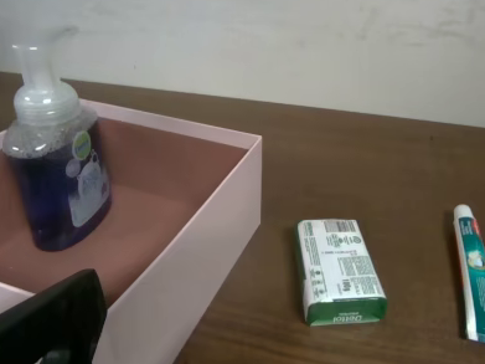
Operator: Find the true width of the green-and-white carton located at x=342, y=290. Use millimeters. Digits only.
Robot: 53
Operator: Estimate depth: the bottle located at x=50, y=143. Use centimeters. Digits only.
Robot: 29.4
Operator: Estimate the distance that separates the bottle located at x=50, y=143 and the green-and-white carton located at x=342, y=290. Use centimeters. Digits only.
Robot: 23.7
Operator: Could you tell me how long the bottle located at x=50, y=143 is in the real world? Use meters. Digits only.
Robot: 0.162
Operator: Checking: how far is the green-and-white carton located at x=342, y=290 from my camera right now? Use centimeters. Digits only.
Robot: 28.1
